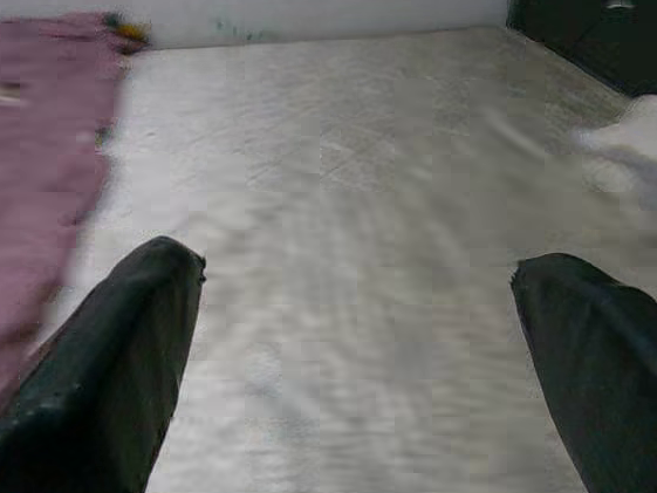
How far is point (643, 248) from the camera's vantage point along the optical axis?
2.218 ft

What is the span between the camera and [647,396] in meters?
0.07

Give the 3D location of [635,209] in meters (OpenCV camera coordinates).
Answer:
(0.449, -0.055, 0.703)

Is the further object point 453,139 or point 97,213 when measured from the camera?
point 453,139

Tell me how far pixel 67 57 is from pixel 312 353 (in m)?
1.00

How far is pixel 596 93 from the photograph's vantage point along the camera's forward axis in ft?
3.47

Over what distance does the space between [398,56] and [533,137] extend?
0.47m

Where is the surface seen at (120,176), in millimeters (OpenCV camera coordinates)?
(-353, -119, 797)

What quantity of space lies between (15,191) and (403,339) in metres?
0.63

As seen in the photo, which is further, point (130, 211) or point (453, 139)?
point (453, 139)

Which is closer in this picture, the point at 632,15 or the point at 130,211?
the point at 130,211

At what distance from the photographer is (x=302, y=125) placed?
93.6 cm

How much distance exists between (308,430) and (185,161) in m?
0.55

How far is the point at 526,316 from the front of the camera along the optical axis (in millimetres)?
102

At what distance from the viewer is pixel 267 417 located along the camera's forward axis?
471 millimetres

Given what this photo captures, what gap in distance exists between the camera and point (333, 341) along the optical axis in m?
0.54

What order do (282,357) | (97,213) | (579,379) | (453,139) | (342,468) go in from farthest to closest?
(453,139) > (97,213) > (282,357) > (342,468) > (579,379)

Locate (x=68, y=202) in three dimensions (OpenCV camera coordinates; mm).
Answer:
(-395, -68, 715)

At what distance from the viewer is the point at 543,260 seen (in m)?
0.10

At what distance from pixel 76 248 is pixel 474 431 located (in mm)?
557

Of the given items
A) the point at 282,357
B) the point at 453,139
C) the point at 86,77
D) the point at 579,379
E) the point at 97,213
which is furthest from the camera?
the point at 86,77

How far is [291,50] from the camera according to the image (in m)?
1.26

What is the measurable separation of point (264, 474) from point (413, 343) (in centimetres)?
21.3
